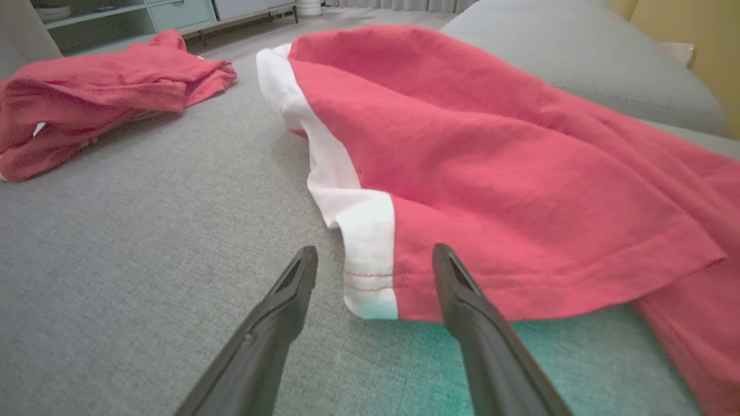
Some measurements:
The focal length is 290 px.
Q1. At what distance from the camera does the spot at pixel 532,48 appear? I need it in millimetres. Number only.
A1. 508

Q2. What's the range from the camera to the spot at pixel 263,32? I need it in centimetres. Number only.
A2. 237.8

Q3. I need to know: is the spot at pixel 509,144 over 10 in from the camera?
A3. no

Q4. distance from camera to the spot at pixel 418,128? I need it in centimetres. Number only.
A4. 14.5

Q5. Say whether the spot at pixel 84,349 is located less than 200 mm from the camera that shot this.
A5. yes

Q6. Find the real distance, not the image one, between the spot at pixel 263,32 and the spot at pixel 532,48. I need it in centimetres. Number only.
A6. 260.4

